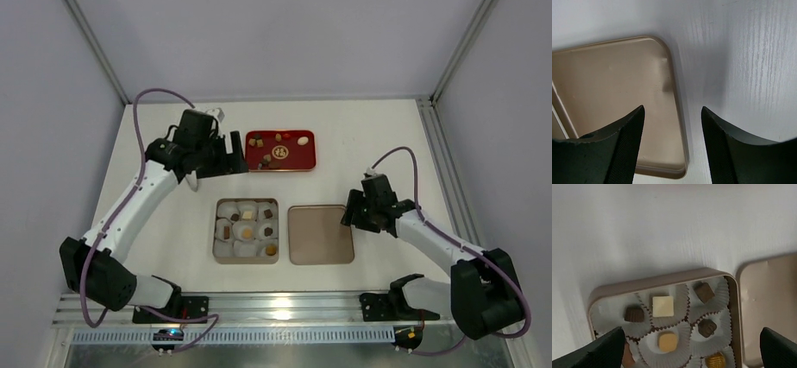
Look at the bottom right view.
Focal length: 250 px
The chocolate near x=667, y=341 lies roughly 8 inches from the fingertips.
